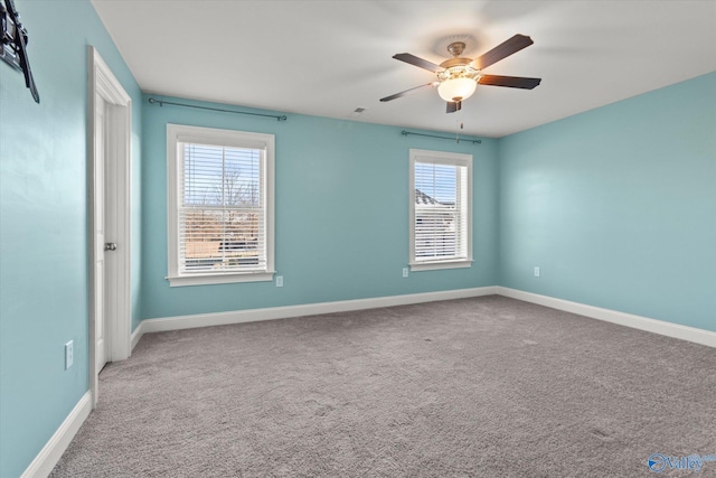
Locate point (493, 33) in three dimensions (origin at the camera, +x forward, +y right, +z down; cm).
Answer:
(248, 99, -151)

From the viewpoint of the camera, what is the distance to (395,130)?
191 inches

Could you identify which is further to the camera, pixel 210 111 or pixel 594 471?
pixel 210 111

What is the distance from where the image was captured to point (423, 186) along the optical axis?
16.7 ft

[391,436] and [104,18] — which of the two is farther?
[104,18]

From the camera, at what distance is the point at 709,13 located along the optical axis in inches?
89.1

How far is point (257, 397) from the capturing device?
89.0 inches

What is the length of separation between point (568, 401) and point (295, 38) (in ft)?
10.5

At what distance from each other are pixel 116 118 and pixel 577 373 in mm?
4238

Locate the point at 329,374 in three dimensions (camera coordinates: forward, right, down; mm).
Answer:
(2617, -220, 1044)

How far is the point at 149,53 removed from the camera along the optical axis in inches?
110

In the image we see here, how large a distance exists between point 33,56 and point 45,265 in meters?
0.93

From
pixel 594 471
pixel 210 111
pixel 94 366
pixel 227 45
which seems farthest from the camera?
pixel 210 111

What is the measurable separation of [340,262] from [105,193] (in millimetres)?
2623

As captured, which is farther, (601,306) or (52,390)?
(601,306)

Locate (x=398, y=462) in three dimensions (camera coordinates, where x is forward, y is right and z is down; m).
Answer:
(1.63, 0.20, 1.08)

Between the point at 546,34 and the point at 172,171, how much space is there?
3700 mm

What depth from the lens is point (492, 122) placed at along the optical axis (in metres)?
4.71

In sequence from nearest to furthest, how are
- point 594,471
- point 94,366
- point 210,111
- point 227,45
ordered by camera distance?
point 594,471 < point 94,366 < point 227,45 < point 210,111

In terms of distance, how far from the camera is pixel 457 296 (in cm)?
527

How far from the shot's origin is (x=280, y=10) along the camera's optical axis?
225 centimetres

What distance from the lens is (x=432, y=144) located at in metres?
5.10

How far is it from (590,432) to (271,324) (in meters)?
3.08
